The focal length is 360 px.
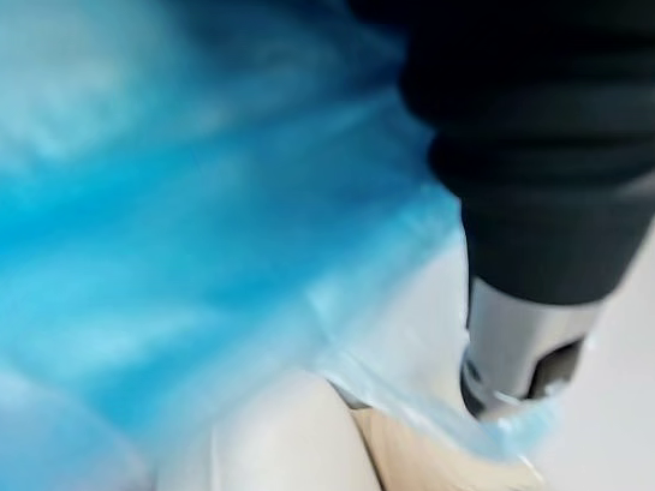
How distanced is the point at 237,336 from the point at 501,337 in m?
0.074

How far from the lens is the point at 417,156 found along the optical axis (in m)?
0.102

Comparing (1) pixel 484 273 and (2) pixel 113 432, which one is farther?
(2) pixel 113 432

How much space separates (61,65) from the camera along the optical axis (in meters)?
0.084

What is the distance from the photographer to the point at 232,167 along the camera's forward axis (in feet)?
0.310

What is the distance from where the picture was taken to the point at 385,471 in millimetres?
832

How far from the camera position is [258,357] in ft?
0.373

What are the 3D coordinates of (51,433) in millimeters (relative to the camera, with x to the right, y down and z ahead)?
(-69, 47, 97)

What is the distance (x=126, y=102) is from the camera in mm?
87

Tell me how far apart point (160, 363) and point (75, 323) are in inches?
0.91

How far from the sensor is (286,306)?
11.2cm

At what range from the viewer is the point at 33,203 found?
85 millimetres

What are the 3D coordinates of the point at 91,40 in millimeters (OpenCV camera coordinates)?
(-51, -45, 84)

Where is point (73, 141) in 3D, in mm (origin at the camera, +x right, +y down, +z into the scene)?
(-56, -23, 85)

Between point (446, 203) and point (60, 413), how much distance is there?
119 millimetres

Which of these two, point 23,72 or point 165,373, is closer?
point 23,72

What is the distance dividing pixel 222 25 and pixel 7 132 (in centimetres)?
5.1

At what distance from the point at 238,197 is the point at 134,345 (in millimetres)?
49

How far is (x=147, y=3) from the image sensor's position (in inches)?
3.25
